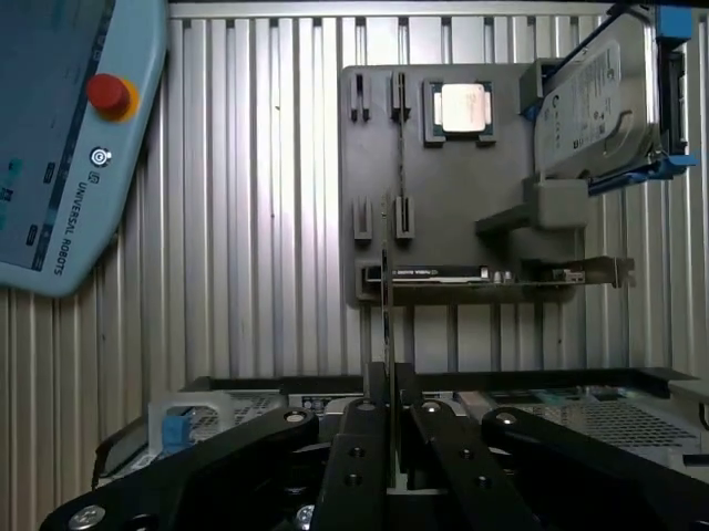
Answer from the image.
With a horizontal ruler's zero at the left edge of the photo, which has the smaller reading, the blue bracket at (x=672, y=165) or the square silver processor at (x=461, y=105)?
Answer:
The square silver processor
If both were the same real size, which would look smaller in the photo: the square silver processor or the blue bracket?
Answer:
The square silver processor
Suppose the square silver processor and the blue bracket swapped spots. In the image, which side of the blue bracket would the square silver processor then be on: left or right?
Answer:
Right
